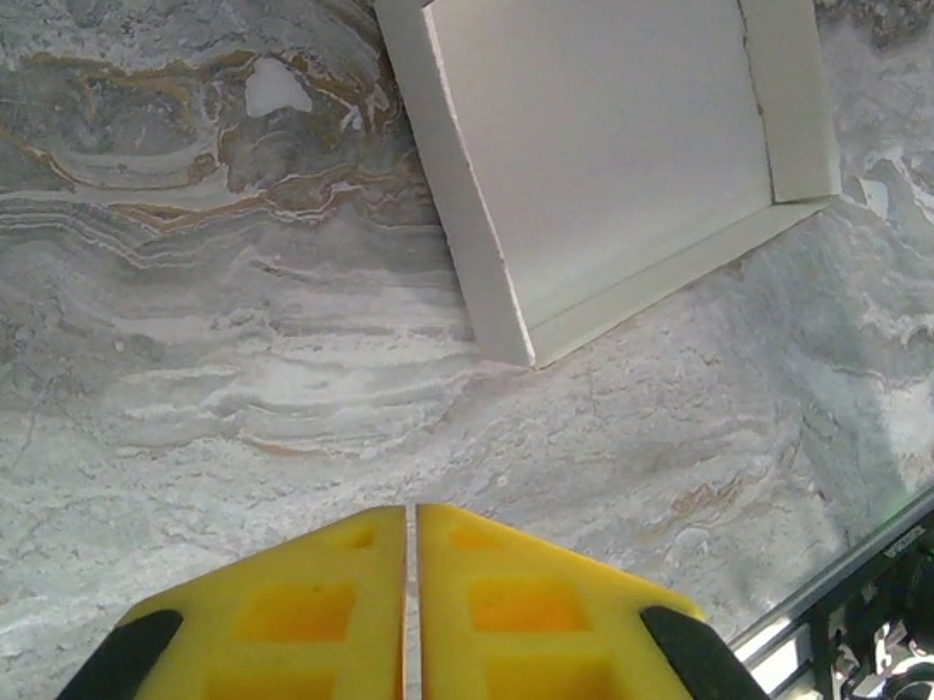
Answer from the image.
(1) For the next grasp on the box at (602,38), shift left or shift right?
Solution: right
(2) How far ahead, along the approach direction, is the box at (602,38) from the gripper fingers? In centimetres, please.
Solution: 22.5 centimetres
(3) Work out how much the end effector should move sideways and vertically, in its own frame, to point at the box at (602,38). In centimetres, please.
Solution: right: 8.0 centimetres, then up: 4.5 centimetres
